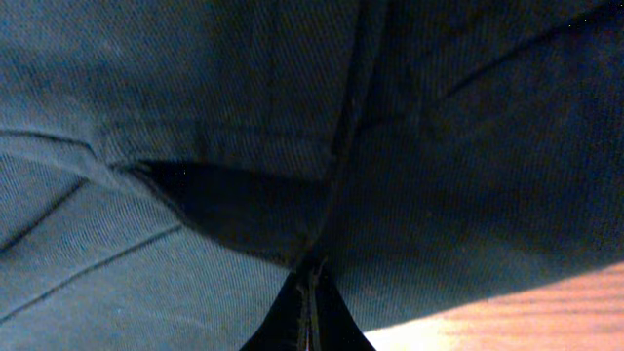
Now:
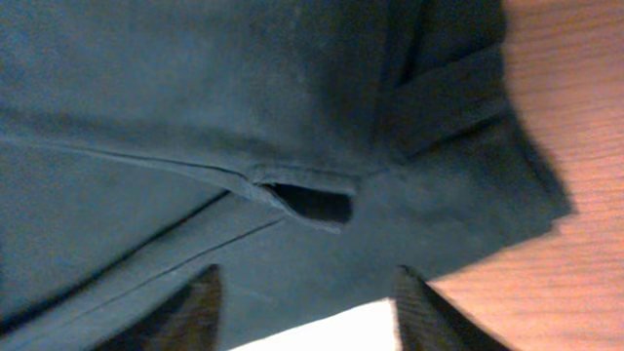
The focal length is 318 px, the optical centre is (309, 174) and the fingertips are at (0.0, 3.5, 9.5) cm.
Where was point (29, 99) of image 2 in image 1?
out of view
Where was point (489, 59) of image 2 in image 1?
out of view
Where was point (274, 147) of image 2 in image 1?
[139, 82]
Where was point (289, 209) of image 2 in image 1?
[181, 216]
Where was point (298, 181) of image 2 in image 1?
[202, 154]
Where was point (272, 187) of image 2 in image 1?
[146, 172]
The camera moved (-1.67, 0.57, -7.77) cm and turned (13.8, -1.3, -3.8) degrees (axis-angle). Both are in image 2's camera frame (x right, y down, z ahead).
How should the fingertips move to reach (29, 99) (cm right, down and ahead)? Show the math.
In image 1: out of view, so can't triangulate
Depth ≈ 16.2 cm
Right of the camera = (x - centre x) · depth / focal length = (29 - 309) · 16.2 / 318 = -14.3 cm
Down from the camera = (y - centre y) · depth / focal length = (99 - 174) · 16.2 / 318 = -3.8 cm
From the fingertips = (right, down, depth) - fingertips = (-14.3, -3.8, 16.2) - (0.0, 3.5, 9.5) = (-14.3, -7.3, 6.7) cm
Between the fingers? no
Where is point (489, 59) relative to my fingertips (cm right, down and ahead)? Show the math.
In image 1: out of view, so can't triangulate
Depth ≈ 13.4 cm
Right of the camera = (x - centre x) · depth / focal length = (489 - 309) · 13.4 / 318 = 7.6 cm
Down from the camera = (y - centre y) · depth / focal length = (59 - 174) · 13.4 / 318 = -4.8 cm
From the fingertips = (right, down, depth) - fingertips = (7.6, -4.8, 13.4) - (0.0, 3.5, 9.5) = (7.6, -8.3, 3.9) cm
Between the fingers? no
